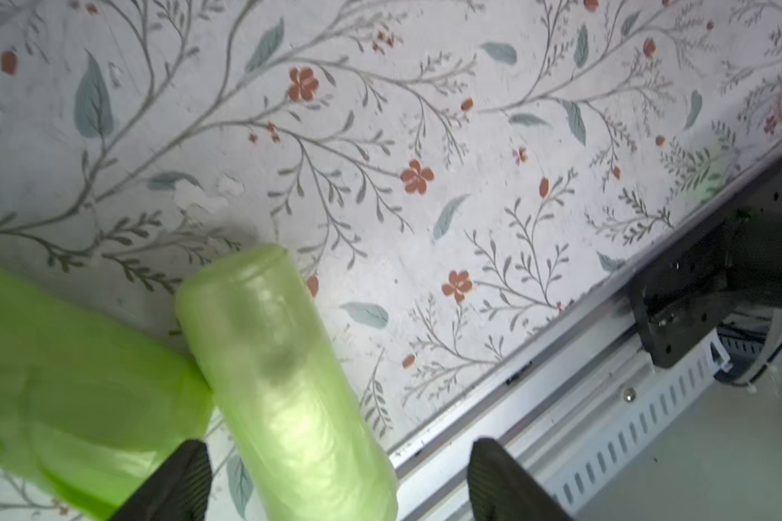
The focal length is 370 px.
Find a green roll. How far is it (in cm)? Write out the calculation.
Pixel: (313, 455)
Edge pixels: (235, 441), (351, 388)
Size in the image = sqrt((351 - 235)**2 + (441 - 388)**2) = 128 px
Physical size ~ 4.8 cm
Distance = focal length * physical size / size in the image = 370 * 4.8 / 128 = 13.9 cm
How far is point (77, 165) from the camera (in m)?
0.154
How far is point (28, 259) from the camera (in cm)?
15.2
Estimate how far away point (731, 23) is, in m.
0.268
